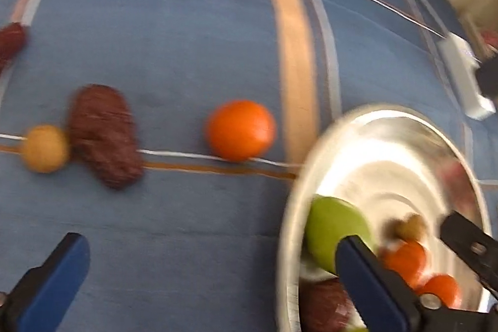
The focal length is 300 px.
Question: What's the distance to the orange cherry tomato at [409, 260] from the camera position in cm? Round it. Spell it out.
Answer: sixteen centimetres

